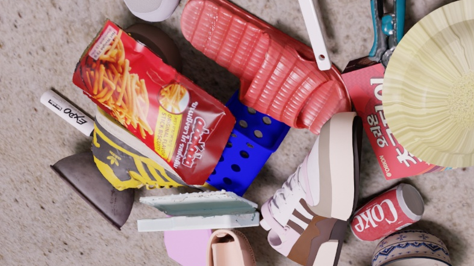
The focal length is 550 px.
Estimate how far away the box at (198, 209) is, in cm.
78.6
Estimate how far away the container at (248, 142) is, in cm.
73.8
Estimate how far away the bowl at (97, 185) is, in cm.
87.4
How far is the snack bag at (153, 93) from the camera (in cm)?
69.5
